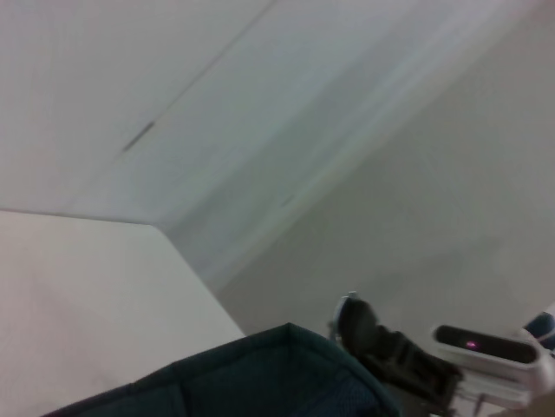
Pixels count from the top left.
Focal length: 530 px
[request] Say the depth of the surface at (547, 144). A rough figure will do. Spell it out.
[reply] Five feet.
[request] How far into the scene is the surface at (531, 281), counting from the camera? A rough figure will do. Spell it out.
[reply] Five feet.
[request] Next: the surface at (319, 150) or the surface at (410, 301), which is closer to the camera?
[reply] The surface at (319, 150).
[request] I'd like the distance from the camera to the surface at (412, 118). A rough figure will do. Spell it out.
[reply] Five feet.
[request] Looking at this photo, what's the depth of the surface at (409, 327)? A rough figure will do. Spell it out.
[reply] Five feet.
